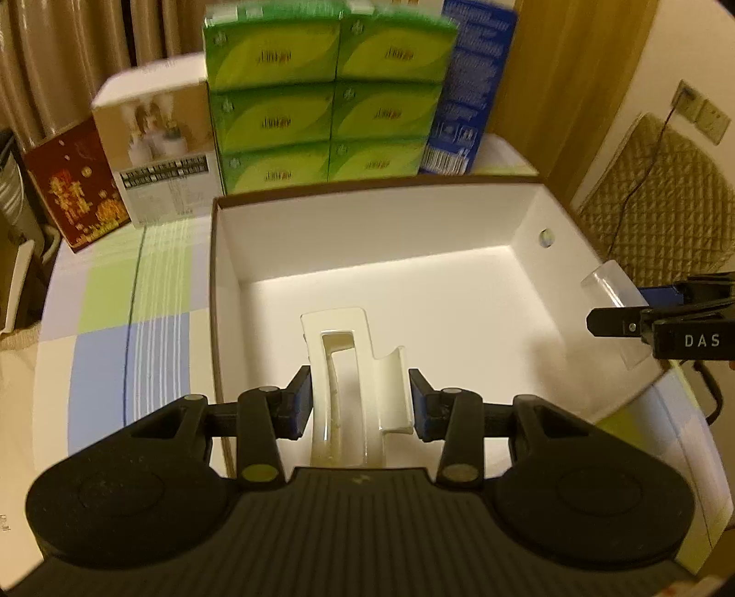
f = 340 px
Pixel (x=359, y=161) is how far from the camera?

Roughly 42 centimeters from the viewpoint.

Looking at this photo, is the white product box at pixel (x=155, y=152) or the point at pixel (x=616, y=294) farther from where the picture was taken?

The white product box sits farther back.

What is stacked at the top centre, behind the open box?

Green packs, likely tissues

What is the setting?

It is an indoor room with a table covered by a pastel checked cloth.

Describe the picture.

A black gripper is over an open white box holding a white plastic object, with green packs and several cartons behind it on a table and another gripper at the right.

